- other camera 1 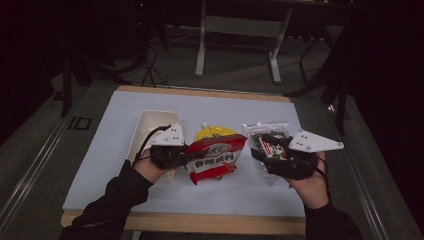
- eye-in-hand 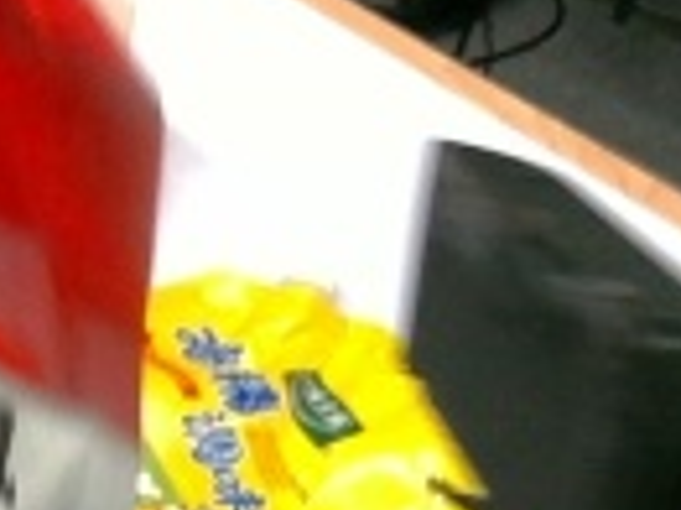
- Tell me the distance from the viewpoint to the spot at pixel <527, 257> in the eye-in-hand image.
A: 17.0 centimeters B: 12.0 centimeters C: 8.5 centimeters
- C: 8.5 centimeters
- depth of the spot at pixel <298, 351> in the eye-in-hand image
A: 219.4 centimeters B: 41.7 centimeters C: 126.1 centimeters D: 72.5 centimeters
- B: 41.7 centimeters
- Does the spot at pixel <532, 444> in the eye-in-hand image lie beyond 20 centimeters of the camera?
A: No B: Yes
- A: No
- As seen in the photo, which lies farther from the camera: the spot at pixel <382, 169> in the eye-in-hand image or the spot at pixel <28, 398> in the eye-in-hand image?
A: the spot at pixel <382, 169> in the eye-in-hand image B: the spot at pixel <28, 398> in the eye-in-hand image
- A: the spot at pixel <382, 169> in the eye-in-hand image
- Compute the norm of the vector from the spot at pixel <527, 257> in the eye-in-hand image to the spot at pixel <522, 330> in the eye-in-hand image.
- 0.5 centimeters.
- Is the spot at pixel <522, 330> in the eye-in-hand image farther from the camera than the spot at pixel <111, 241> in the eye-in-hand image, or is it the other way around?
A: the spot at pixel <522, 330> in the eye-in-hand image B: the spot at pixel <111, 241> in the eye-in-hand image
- B: the spot at pixel <111, 241> in the eye-in-hand image
